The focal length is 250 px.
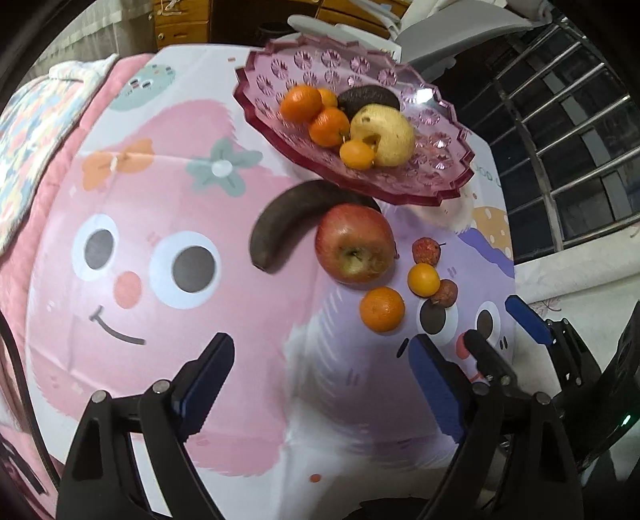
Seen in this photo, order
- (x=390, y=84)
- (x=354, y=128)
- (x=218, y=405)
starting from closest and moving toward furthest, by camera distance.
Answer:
(x=218, y=405), (x=354, y=128), (x=390, y=84)

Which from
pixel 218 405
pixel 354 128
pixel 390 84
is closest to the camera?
pixel 218 405

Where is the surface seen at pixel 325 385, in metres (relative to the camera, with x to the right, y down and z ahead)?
(0.006, 0.102, 0.205)

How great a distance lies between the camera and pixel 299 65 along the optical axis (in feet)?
0.749

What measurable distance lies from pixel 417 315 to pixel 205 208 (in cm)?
23.8

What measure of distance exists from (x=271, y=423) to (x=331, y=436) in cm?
5.9

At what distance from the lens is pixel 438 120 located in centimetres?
25.7

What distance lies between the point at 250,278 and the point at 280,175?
108 mm

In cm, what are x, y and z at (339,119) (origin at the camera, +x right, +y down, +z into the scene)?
(2.1, -15.5, 21.5)

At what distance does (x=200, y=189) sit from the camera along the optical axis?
209 millimetres

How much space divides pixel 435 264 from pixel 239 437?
25.7 centimetres

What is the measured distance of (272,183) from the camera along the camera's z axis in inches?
9.04

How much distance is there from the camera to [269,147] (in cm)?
23.7

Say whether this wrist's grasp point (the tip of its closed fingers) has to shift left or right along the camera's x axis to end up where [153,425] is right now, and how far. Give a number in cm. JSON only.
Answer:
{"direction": "left", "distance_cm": 4.9}

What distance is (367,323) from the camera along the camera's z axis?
0.669 ft

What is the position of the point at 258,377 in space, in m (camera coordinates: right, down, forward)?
(-0.051, 0.090, 0.192)

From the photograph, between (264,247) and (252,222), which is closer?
(264,247)

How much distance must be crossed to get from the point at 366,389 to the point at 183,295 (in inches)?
7.43

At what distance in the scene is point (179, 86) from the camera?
0.223 meters

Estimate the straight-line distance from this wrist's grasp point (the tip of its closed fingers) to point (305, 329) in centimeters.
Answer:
8.3

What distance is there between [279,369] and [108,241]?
0.208 meters

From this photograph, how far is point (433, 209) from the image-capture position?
28.0 cm

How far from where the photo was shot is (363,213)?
182mm

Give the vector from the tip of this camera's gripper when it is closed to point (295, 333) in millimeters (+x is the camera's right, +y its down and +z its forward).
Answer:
(-20, 18, 78)

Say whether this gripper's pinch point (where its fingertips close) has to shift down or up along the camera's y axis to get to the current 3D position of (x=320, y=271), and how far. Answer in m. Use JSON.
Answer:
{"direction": "up", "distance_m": 0.035}

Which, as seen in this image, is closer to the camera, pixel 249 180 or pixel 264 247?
pixel 264 247

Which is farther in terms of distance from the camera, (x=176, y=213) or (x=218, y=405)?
(x=176, y=213)
